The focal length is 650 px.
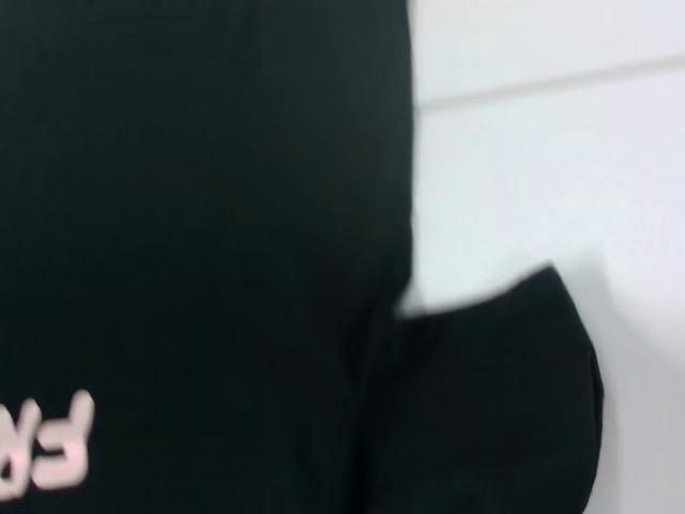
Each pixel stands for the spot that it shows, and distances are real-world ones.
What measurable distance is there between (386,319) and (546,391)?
8.1cm

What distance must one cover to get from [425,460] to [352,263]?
4.09 inches

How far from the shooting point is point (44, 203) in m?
0.44

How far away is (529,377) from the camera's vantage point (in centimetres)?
27.5

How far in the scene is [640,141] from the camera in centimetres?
30.9

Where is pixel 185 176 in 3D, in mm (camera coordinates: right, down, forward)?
(-101, -51, 404)

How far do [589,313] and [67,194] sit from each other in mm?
336

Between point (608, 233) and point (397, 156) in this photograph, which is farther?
point (397, 156)

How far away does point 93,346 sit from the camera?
37.5 centimetres

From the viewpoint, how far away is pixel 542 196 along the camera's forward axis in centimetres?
31.5

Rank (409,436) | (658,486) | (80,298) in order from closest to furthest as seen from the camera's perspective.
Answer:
(658,486)
(409,436)
(80,298)

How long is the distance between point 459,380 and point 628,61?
18.4 centimetres

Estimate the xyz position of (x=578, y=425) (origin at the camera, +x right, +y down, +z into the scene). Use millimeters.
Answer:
(91, 66, 258)

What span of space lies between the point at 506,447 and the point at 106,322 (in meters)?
0.24

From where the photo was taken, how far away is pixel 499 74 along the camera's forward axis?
13.98 inches

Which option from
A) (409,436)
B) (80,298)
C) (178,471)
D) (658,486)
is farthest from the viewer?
(80,298)

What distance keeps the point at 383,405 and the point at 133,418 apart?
13.9 centimetres

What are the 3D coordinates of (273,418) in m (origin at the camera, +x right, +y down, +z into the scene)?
(-0.036, 0.076, 0.311)

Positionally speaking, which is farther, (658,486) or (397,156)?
(397,156)

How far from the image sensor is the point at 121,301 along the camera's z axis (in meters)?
0.38

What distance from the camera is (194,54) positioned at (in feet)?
1.47

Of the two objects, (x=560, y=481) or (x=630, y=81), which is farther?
(x=630, y=81)

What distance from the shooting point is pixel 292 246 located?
13.82 inches
